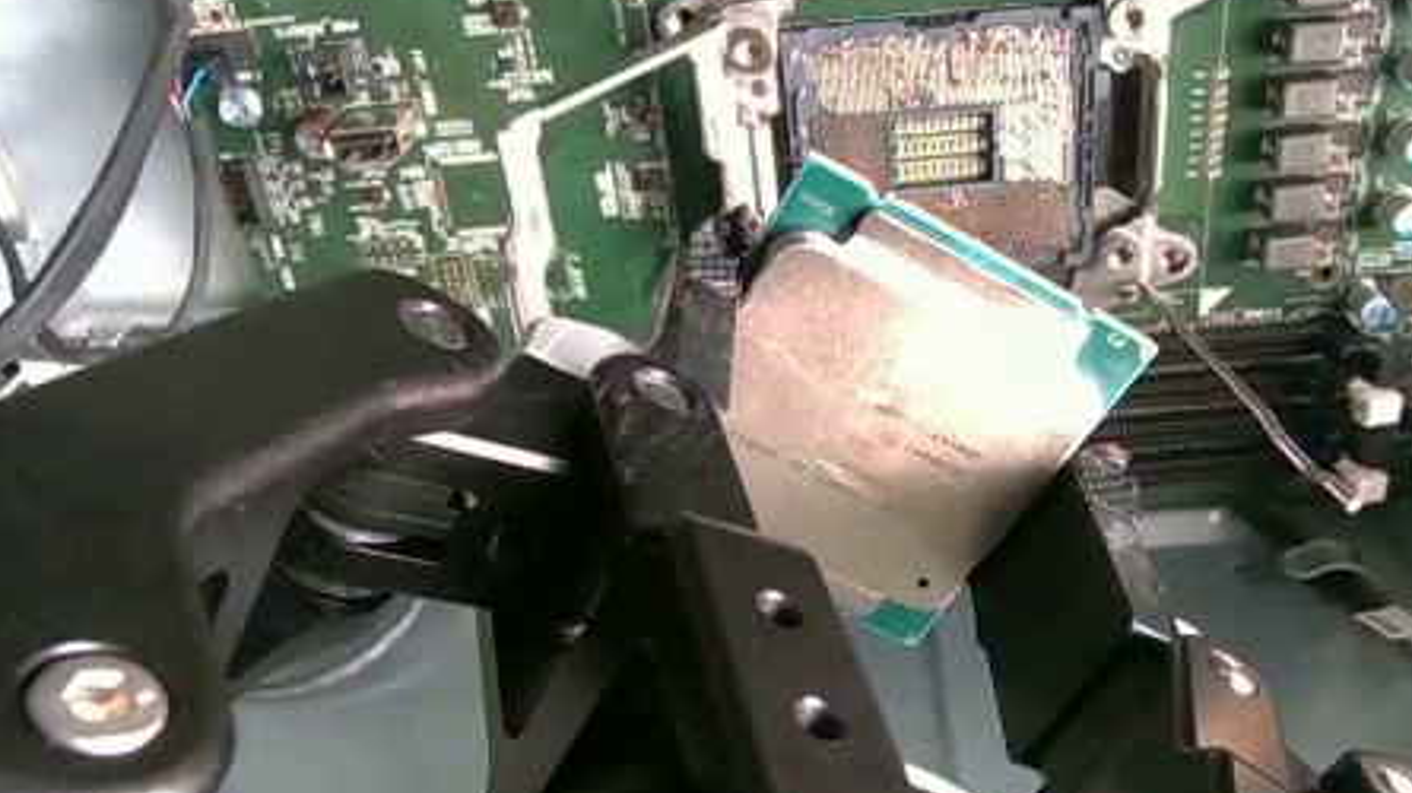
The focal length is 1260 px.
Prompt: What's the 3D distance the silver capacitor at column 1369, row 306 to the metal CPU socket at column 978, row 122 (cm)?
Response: 9.1

